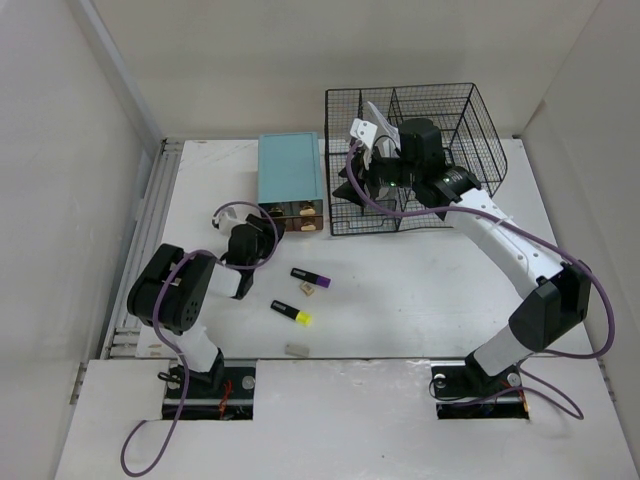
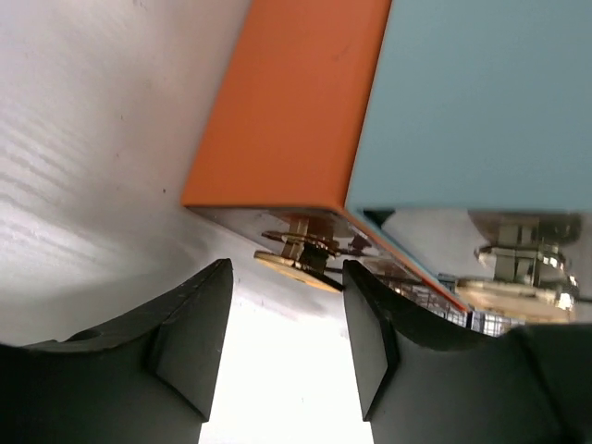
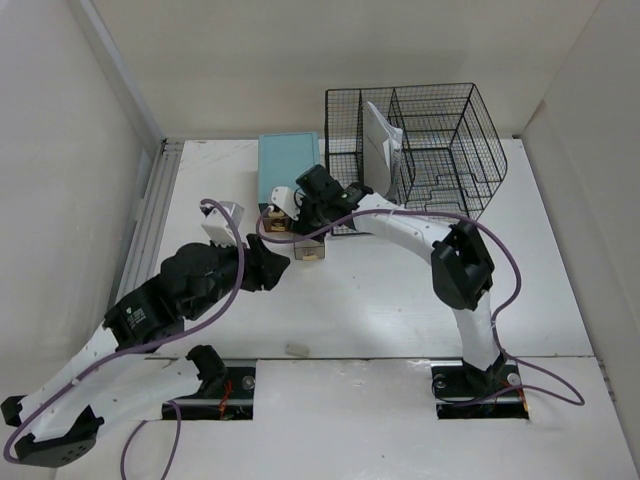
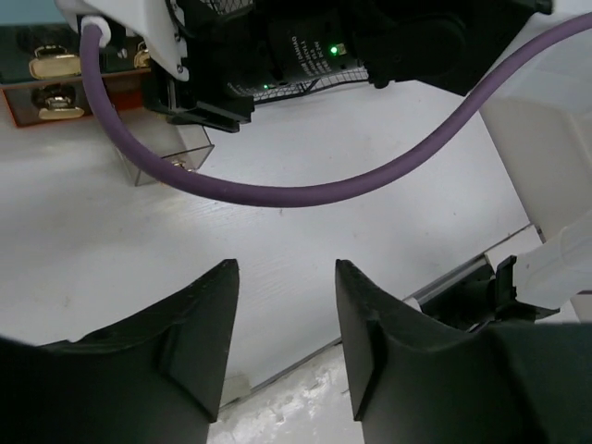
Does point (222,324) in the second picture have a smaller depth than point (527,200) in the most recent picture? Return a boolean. true
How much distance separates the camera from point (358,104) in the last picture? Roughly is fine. 60 cm
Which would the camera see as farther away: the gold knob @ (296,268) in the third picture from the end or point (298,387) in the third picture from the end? point (298,387) in the third picture from the end
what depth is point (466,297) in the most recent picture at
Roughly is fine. 57 cm
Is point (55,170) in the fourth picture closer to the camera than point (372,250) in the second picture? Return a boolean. false
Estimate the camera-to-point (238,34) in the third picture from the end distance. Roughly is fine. 16 cm
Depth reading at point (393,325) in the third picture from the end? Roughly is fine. 8 cm
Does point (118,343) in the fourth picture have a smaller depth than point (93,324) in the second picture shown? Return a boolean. true
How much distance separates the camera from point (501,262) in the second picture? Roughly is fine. 9 cm
